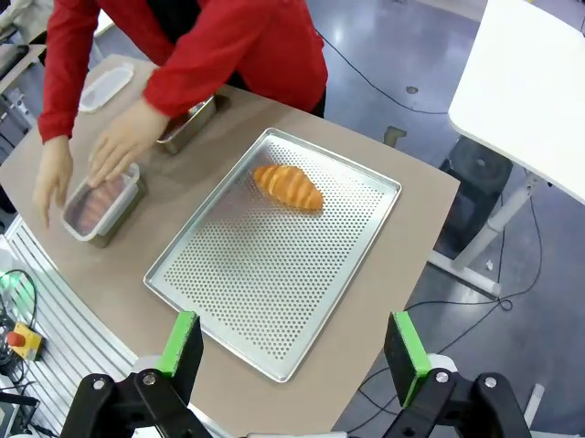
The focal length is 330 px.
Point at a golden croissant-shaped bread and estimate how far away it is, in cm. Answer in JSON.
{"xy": [288, 186], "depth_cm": 57.4}
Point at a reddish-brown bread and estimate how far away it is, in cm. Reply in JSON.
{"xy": [94, 203], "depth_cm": 60.1}
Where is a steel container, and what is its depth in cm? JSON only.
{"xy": [187, 123], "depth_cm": 65.5}
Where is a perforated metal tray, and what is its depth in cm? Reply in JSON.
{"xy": [265, 283], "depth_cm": 53.9}
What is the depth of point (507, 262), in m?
1.383
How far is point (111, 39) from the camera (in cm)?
255.1
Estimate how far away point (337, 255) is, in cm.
55.1
